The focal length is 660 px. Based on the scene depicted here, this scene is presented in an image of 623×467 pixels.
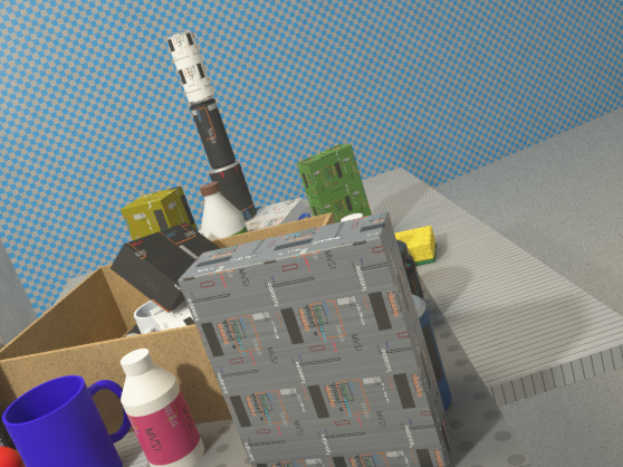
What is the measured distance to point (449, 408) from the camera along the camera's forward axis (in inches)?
25.30

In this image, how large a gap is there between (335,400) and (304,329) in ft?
0.231

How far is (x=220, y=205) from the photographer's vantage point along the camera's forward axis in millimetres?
1008

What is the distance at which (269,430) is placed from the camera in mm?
583

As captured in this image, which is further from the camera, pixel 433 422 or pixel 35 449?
pixel 35 449

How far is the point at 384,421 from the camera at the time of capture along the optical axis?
1.815ft

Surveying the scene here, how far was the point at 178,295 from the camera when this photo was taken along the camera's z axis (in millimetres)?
776

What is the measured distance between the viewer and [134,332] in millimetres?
913

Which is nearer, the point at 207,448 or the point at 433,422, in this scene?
the point at 433,422

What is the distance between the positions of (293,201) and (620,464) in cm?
88.9

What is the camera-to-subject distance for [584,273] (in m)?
2.276

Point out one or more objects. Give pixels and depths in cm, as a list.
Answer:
- mug (66, 440): 64.7 cm
- bottle (160, 416): 64.8 cm
- can (235, 189): 132.8 cm

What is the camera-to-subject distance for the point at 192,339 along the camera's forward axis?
0.708 m

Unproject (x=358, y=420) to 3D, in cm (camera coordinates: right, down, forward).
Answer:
(4.0, 15.7, 55.8)

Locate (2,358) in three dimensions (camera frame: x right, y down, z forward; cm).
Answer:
(-39.1, 15.8, 81.5)

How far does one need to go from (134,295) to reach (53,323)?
16.6 cm

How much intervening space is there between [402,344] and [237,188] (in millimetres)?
855

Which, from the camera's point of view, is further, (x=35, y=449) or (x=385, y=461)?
(x=35, y=449)
